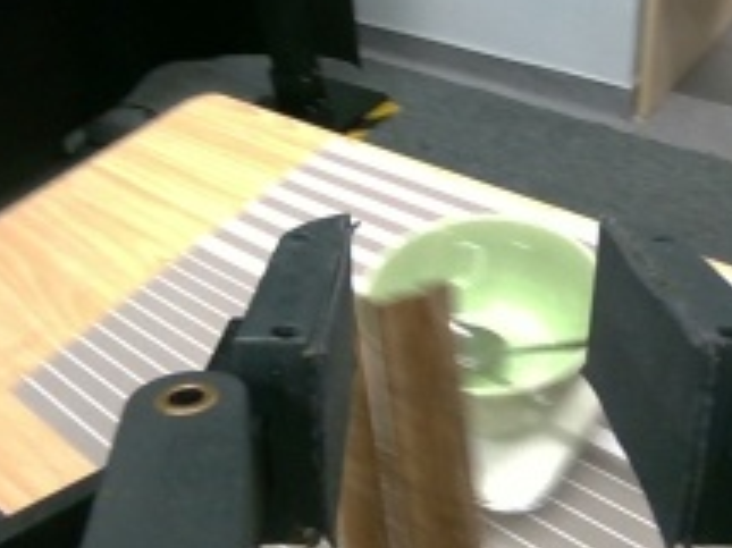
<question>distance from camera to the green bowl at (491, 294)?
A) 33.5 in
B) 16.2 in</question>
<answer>B</answer>
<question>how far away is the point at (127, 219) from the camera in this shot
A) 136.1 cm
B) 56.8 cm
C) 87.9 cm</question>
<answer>B</answer>
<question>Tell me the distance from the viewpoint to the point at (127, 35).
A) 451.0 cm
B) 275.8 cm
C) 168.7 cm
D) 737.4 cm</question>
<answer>C</answer>
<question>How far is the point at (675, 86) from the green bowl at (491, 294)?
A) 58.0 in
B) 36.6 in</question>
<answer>A</answer>
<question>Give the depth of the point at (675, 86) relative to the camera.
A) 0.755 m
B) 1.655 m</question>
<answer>B</answer>
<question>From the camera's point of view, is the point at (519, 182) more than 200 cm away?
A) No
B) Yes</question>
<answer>A</answer>
